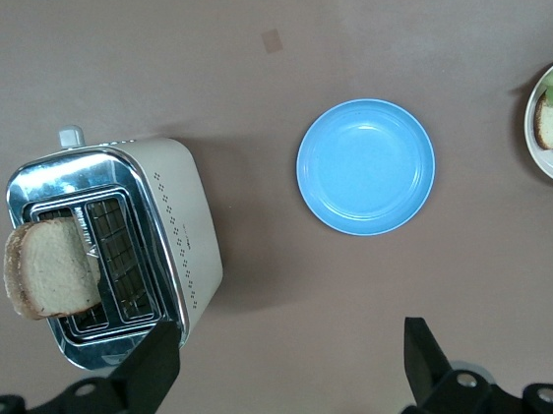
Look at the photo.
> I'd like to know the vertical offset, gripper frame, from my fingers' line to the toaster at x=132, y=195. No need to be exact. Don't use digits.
Up by three centimetres.
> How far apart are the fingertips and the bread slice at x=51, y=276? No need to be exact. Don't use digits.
Thirty-four centimetres.
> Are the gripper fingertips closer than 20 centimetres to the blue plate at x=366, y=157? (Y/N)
N.
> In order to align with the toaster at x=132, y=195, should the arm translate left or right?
Left.
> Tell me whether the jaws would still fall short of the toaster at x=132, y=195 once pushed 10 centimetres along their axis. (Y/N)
Y.
